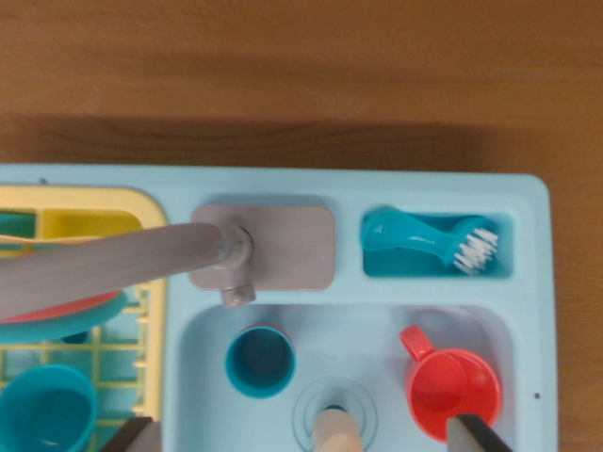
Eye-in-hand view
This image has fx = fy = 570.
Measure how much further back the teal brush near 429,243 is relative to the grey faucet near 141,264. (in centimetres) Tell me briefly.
About 17.7 cm.
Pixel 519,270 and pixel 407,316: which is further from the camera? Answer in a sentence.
I think pixel 407,316.
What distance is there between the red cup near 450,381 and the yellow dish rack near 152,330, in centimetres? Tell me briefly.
Roughly 20.8 cm.
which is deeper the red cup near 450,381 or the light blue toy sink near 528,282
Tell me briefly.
Looks like the red cup.
